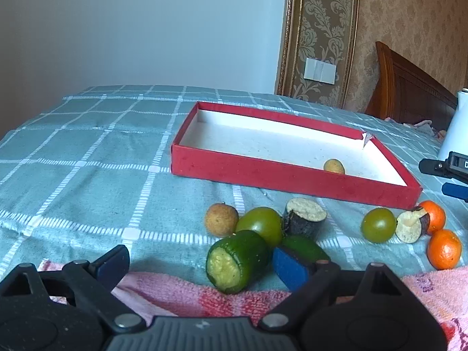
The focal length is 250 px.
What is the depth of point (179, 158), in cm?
24.6
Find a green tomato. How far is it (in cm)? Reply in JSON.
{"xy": [379, 223], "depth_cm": 18.0}
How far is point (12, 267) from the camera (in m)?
0.138
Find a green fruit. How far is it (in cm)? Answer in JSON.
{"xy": [236, 258], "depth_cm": 13.3}
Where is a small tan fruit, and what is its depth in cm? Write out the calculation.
Position in the image: (221, 217)
Edge pixels: (214, 235), (226, 204)
Span in pixels = sqrt((226 - 214)**2 + (235 - 204)**2) = 33 px
Actual span ~ 2.5 cm
Depth = focal length * actual span / span in pixels = 250 * 2.5 / 33 = 18.9 cm
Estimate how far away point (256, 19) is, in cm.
76.1
